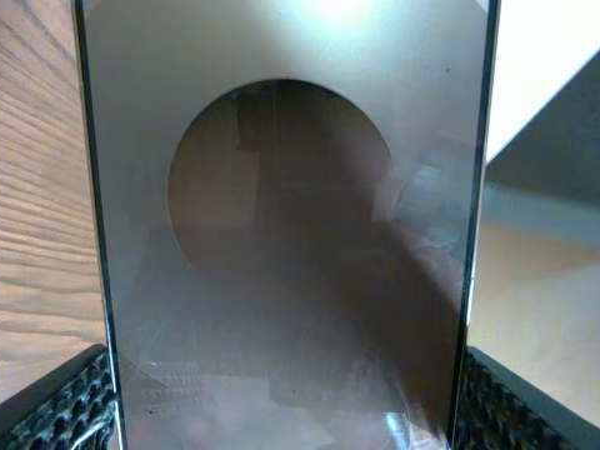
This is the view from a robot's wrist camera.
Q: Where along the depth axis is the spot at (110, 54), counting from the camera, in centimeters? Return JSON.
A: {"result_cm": 7.1}
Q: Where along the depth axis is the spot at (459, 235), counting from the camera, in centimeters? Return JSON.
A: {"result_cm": 8.3}
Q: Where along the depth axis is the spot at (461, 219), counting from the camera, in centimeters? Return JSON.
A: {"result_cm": 8.2}
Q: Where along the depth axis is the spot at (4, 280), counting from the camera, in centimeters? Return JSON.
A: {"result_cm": 25.7}
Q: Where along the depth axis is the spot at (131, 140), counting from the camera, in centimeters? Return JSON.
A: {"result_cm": 7.4}
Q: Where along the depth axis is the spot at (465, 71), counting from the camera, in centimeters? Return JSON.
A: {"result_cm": 7.5}
